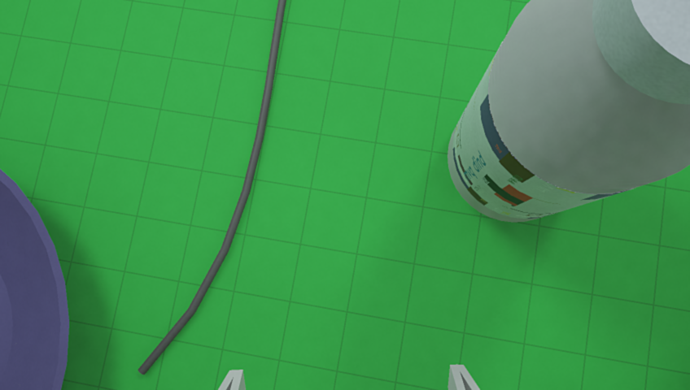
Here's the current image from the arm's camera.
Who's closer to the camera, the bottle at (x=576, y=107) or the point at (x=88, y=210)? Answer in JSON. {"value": "bottle at (x=576, y=107)"}
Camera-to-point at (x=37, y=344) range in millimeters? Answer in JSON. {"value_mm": 192}
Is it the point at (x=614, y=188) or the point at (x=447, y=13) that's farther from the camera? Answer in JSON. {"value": "point at (x=447, y=13)"}
